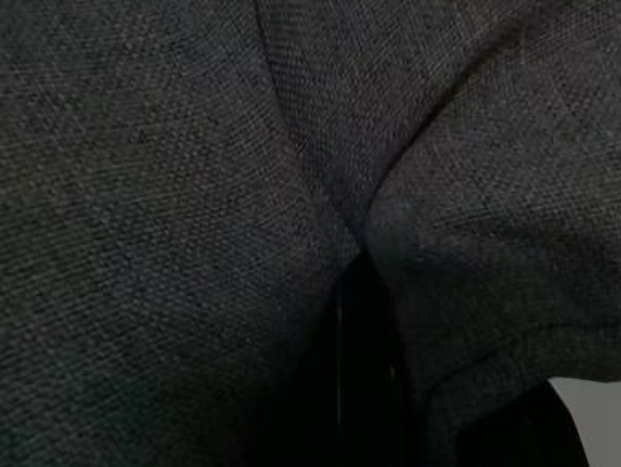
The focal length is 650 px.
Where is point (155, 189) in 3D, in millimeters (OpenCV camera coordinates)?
(-18, -5, 78)

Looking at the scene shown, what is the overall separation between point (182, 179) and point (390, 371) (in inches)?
1.32

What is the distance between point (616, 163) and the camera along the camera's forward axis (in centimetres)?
6.5

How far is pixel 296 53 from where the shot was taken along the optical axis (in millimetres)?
89

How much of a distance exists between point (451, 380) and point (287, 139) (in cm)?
4.0

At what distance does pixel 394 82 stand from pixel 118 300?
4.2cm

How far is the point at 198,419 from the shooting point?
0.078 metres

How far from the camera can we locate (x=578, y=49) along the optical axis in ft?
0.236

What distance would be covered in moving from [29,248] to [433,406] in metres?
0.046

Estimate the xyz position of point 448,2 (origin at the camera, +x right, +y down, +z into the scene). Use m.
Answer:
(0.017, -0.029, 0.079)

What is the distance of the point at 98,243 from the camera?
0.241 feet

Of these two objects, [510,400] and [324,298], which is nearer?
[510,400]

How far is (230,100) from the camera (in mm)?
86

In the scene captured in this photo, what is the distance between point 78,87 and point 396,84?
3.8cm

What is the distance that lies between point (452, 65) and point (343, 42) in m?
0.017

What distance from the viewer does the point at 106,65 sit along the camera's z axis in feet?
0.255

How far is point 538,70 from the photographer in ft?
0.239

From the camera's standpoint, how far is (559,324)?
6.7cm

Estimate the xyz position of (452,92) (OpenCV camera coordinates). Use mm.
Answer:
(18, -17, 78)
